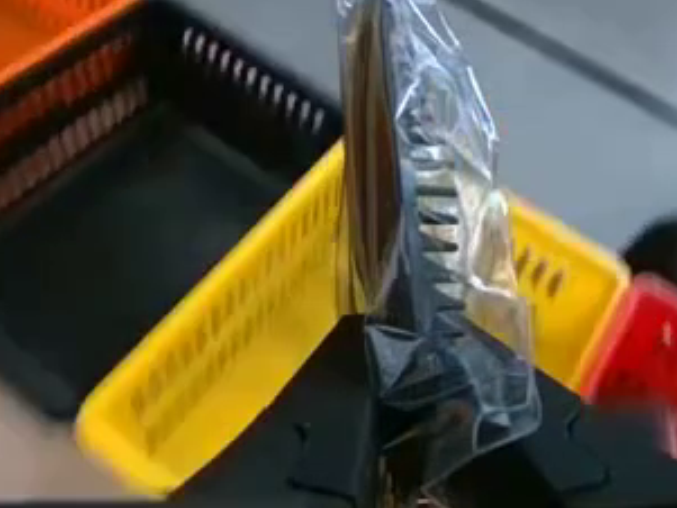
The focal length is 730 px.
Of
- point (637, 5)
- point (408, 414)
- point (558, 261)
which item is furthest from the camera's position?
point (637, 5)

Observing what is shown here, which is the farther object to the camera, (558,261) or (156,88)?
(156,88)

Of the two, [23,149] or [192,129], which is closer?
[23,149]

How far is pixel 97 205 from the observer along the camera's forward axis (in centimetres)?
30.0

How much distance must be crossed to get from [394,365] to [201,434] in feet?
0.598

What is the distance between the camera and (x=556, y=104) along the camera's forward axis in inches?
65.74

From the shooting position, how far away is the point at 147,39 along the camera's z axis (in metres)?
0.303

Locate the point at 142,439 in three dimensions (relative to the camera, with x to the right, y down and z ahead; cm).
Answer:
(-6.1, 5.8, 23.1)

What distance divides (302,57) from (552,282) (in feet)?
4.663

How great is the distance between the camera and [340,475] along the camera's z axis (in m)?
0.062

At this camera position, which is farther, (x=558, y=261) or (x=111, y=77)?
(x=111, y=77)

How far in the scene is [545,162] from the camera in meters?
1.563

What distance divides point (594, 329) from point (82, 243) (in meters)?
0.198

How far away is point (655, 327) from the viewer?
0.844ft

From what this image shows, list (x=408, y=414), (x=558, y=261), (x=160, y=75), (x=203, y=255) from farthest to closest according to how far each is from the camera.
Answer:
(x=160, y=75) → (x=203, y=255) → (x=558, y=261) → (x=408, y=414)

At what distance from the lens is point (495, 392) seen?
78 mm

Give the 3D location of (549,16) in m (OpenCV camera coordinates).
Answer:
(0.549, -0.617, 1.849)

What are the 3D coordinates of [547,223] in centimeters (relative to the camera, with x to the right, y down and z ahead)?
(7.5, -1.1, 26.1)

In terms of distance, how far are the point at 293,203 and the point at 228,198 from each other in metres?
0.073

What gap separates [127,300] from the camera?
0.280 metres

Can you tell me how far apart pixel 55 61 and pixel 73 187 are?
5.5 cm

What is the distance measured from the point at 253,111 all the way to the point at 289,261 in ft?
0.256

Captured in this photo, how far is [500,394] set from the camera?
78 millimetres
